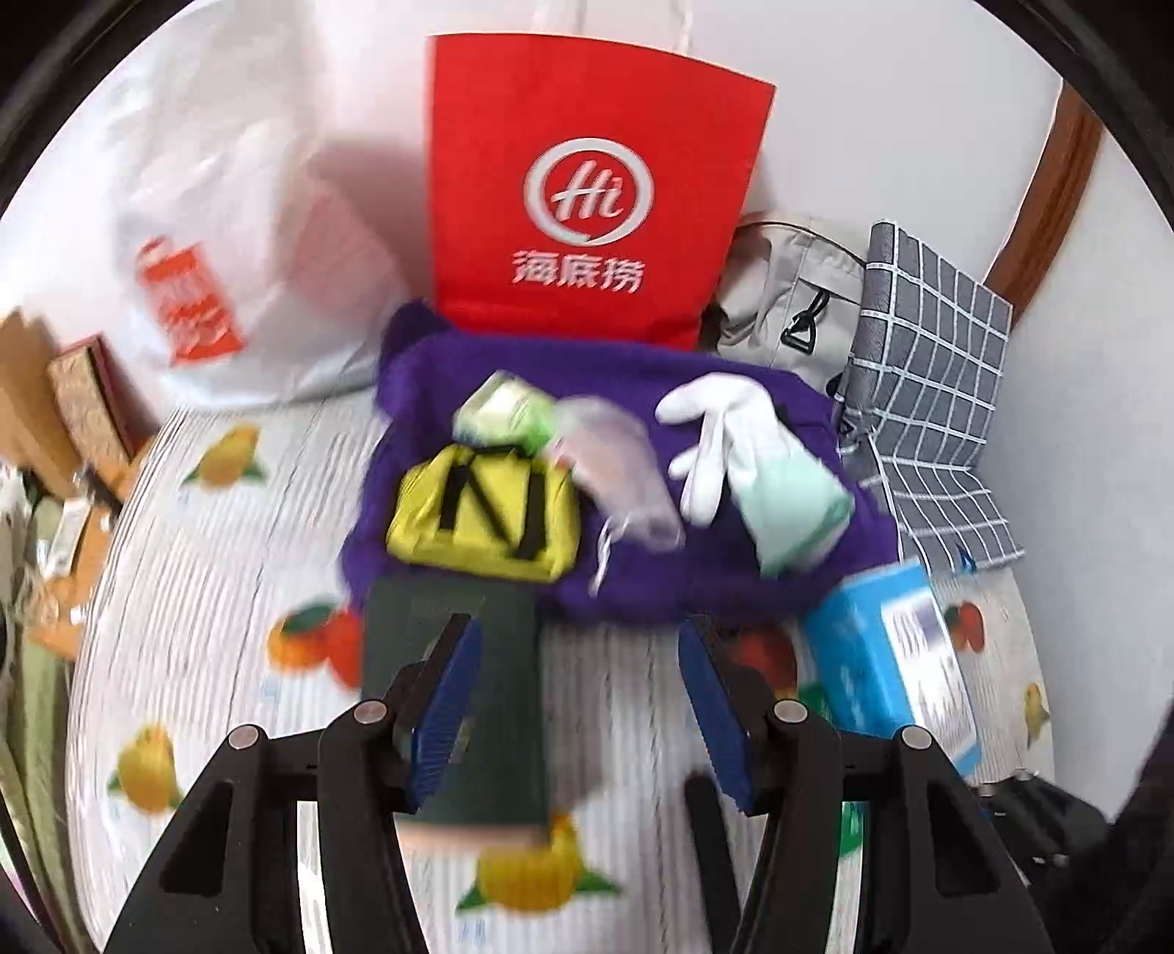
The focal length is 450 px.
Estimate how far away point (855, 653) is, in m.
0.22
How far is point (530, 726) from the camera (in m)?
0.16
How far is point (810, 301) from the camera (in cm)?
33.4
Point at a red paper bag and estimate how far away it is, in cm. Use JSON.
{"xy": [588, 166], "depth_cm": 23.6}
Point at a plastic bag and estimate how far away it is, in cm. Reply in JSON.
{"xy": [266, 296], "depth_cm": 20.3}
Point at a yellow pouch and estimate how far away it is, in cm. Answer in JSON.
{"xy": [475, 511], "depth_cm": 25.5}
